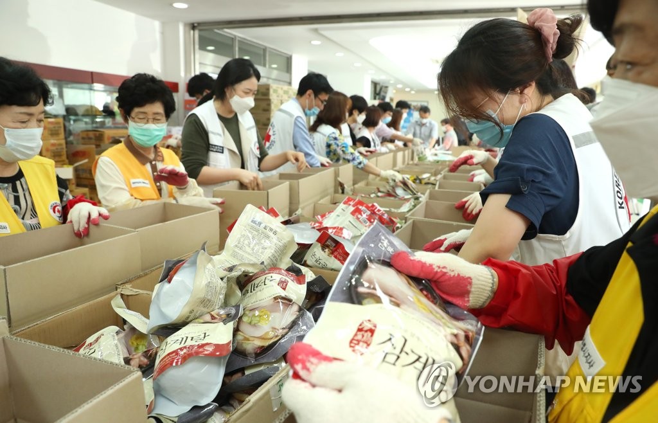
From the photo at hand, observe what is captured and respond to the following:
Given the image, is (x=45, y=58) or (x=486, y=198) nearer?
(x=486, y=198)

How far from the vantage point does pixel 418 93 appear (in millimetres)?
23234

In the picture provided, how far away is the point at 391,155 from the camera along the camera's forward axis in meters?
4.00

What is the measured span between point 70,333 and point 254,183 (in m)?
1.15

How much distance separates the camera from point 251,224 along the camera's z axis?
1.29m

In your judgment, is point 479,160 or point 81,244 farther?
point 479,160

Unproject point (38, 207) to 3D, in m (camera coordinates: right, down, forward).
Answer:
(-1.02, -0.01, 1.48)

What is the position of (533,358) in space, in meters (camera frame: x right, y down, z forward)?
(0.35, 0.25, 0.73)

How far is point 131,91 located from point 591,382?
77.7 inches

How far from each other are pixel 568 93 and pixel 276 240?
0.91 meters

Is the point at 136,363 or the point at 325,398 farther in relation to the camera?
the point at 136,363

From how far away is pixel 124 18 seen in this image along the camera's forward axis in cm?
557

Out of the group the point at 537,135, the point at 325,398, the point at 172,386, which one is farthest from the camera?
the point at 537,135

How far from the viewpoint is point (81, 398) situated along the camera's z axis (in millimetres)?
687

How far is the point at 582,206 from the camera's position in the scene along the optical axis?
1.01 metres

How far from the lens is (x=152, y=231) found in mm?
1354

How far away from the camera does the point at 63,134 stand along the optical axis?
181 inches

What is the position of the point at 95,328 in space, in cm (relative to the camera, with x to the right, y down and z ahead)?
(-59, 30, 107)

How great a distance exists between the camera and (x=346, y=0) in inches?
193

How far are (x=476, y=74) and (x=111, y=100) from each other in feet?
17.9

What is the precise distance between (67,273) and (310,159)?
2205 mm

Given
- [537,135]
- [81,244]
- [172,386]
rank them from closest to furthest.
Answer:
[172,386] < [537,135] < [81,244]

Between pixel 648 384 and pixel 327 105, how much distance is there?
3280mm
